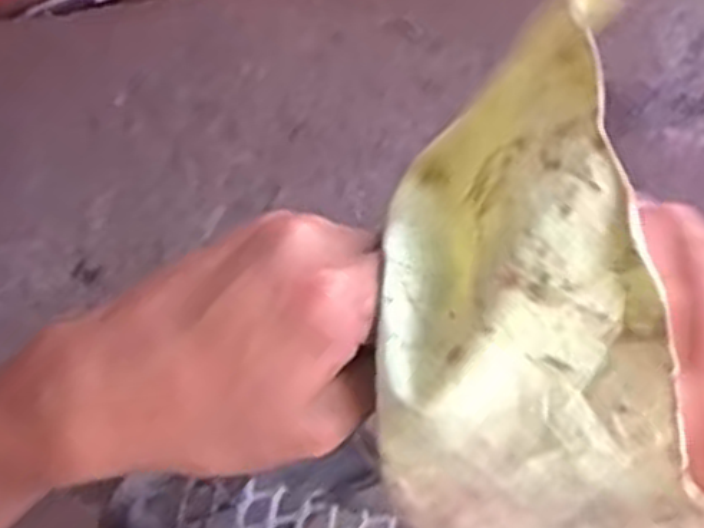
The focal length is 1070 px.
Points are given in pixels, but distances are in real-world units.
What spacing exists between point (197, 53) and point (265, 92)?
11.8 cm

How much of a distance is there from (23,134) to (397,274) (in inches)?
55.56

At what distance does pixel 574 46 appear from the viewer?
0.869 feet

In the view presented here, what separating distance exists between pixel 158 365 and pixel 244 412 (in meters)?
0.027

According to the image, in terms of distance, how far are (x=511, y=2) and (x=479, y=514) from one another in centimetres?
137.0

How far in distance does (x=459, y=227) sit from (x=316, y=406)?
6.5cm

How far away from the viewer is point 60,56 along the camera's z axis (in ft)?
5.401

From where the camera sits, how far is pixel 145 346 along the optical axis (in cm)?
29.8

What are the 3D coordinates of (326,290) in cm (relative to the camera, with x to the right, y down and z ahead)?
(-0.7, 0.7, 29.0)

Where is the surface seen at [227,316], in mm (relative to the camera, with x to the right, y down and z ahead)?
(-34, 14, 296)

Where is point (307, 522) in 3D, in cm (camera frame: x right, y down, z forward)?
(-3.5, 21.0, 90.2)

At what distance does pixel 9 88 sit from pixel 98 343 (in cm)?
143.1

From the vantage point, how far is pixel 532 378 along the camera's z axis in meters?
0.281

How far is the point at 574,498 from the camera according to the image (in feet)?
0.993

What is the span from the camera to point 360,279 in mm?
294

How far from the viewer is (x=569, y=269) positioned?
268 millimetres

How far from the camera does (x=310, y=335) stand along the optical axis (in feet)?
0.961

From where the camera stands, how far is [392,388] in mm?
293

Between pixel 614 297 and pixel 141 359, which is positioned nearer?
pixel 614 297
